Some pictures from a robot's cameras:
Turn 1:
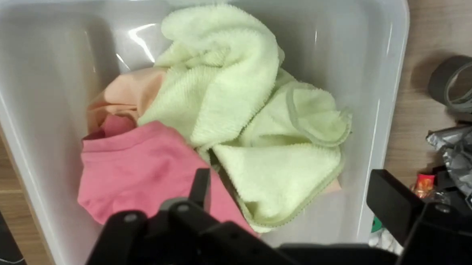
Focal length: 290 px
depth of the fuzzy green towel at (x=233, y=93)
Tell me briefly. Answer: Estimated at 21.8 cm.
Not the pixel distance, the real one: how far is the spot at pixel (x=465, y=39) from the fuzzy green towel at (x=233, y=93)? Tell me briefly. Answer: Approximately 49.4 cm.
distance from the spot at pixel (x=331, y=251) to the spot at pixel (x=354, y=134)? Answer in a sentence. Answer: My estimate is 15.0 cm.
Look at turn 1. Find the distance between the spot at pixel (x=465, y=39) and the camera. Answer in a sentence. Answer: It's roughly 49.9 cm from the lens.
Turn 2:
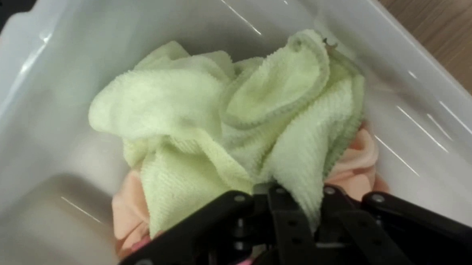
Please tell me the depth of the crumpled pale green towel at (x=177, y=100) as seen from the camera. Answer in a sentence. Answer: It's about 15.8 cm away.
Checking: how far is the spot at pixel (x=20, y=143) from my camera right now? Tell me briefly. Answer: Roughly 17.3 cm.
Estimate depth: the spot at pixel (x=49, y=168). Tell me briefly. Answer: 23.1 cm.
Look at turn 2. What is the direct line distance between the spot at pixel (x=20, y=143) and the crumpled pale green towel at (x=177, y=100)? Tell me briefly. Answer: Roughly 9.9 cm in a straight line.
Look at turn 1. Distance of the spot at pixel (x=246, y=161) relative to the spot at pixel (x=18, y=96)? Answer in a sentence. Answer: It's about 16.7 cm.
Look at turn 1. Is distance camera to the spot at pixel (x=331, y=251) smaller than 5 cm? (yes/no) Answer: No.
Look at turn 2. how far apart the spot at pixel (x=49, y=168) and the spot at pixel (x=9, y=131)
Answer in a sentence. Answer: I get 9.9 cm.
